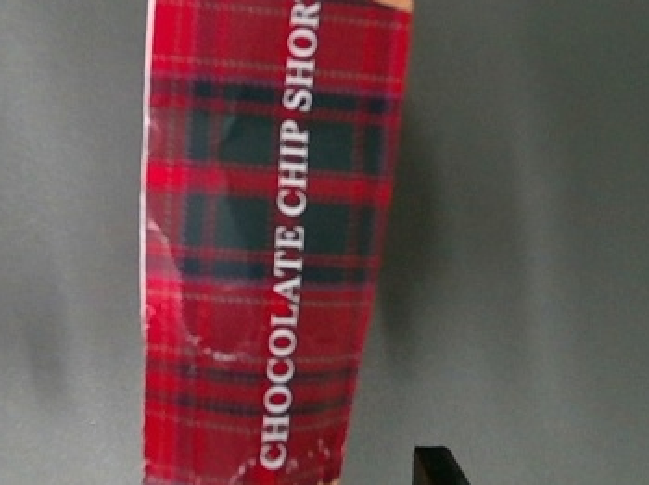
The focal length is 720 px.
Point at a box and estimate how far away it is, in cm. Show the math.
Pixel: (273, 232)
Opposite edges: (141, 211), (383, 233)
Span in pixels = sqrt((383 - 141)^2 + (233 - 211)^2) = 243 px
Actual span ≈ 3.7 cm
Distance = focal length * actual span / span in pixels = 720 * 3.7 / 243 = 11.0 cm
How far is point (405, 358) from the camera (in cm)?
20.2
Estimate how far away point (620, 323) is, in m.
0.208
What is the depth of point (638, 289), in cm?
20.7
